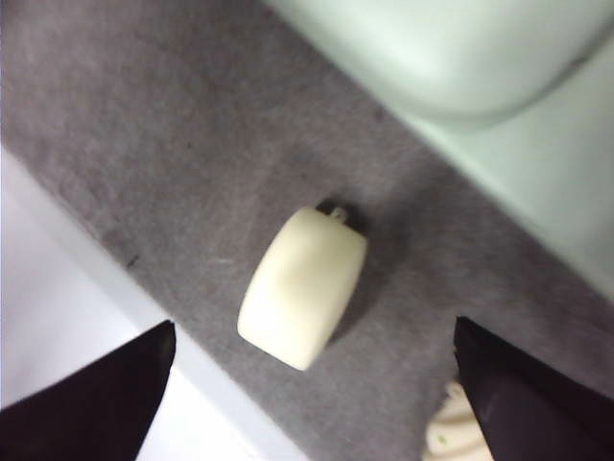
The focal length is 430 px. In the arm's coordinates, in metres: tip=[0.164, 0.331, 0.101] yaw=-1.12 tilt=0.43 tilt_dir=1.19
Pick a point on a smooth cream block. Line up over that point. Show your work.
Smooth cream block: at (305, 276)
Going straight down, the gripper lands at: (347, 304)
Offset right in the image ≈ -0.015 m
Offset up in the image ≈ 0.011 m
Image right, in the arm's axes = (cos(yaw), sin(yaw)) = (cos(-1.12), sin(-1.12)) = (0.436, -0.900)
Image up, in the arm's axes = (-sin(yaw), cos(yaw)) = (0.900, 0.436)
Move = offset right * image right + offset up * image up = -0.015 * (0.436, -0.900) + 0.011 * (0.900, 0.436) = (0.003, 0.018) m
Goal = tip + move = (0.164, 0.331) + (0.003, 0.018) = (0.167, 0.349) m
Length of the move = sqrt(0.003^2 + 0.018^2) = 0.018 m
Lined up to begin with (within 0.02 m)? 0.018 < 0.02, so yes
